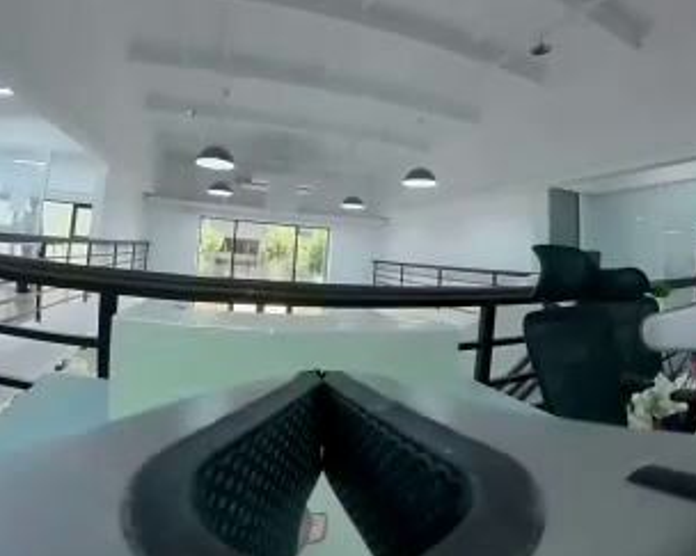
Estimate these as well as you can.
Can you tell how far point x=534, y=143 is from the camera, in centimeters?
444.3 cm.
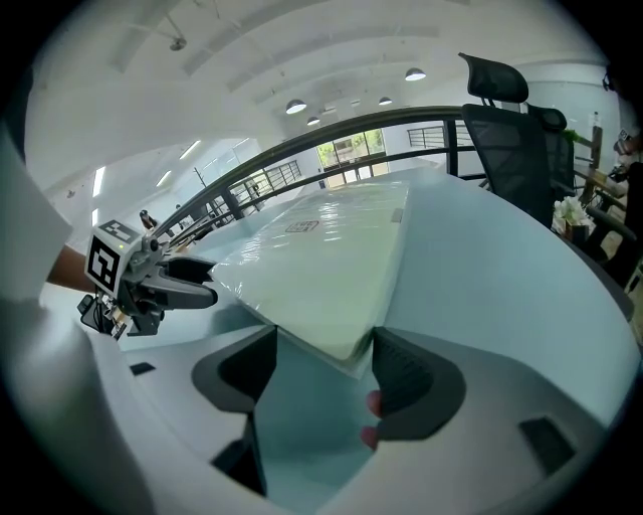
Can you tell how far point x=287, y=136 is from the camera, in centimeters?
572.3 cm.
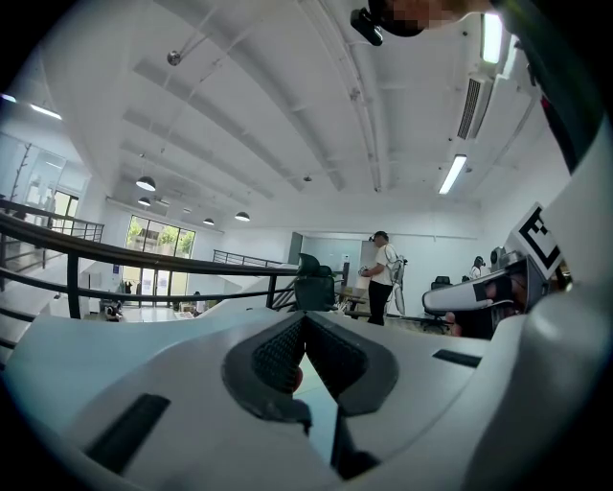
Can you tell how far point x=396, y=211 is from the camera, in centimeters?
358.1 cm.
